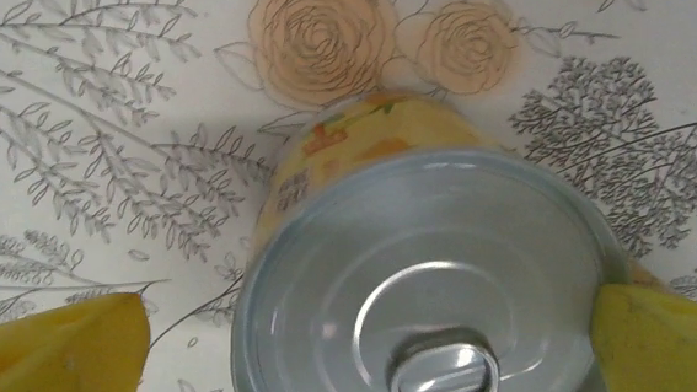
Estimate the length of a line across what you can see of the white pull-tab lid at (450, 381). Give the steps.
True size ≈ 2.1 cm
Opposite edges: (390, 381), (498, 381)
Size in the image = 498 - 390 = 108 px
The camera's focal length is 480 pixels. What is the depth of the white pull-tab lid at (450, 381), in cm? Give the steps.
Distance = focal length * true size / size in the image = 480 * 2.1 / 108 = 9.3 cm
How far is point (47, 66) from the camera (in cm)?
12.6
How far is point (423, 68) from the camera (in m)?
0.136
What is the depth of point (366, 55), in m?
0.134
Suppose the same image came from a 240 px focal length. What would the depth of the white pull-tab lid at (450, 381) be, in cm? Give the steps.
Distance = focal length * true size / size in the image = 240 * 2.1 / 108 = 4.7 cm
